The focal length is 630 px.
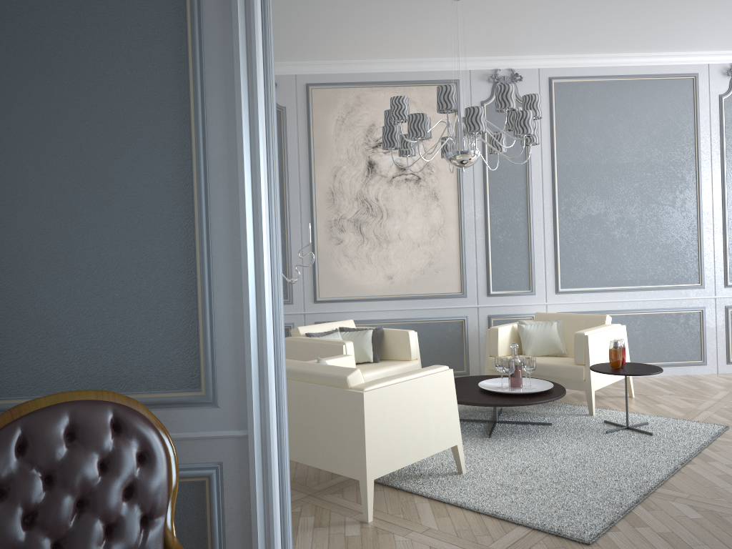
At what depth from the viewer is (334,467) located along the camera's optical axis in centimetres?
281

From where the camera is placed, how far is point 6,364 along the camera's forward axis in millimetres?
1669

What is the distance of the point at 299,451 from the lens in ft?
9.76

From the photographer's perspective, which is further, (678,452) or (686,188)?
(686,188)

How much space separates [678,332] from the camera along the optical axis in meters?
5.44

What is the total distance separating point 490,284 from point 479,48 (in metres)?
1.92

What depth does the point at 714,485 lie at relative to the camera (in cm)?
294

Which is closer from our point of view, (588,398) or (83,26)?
(83,26)

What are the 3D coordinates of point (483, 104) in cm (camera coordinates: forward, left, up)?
(535, -99, 134)

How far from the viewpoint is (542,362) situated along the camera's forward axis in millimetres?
4459

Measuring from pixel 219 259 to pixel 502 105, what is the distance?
236 centimetres

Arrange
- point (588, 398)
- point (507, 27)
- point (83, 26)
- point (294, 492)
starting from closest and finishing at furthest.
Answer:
point (83, 26) → point (294, 492) → point (588, 398) → point (507, 27)

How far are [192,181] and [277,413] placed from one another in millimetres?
679

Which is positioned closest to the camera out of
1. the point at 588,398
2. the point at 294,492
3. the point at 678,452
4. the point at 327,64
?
the point at 294,492

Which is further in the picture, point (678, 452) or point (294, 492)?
point (678, 452)

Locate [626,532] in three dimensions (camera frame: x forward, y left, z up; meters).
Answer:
(2.49, -1.02, -1.06)

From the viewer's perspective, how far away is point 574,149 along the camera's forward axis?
540 cm

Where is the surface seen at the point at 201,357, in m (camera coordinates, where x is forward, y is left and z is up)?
(1.68, 0.44, -0.25)

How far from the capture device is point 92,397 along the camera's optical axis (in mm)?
1513

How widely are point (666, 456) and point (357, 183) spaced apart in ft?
10.2

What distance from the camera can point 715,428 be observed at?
3.81 meters

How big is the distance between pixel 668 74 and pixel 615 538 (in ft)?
14.1

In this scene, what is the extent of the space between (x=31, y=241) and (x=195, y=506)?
82 cm
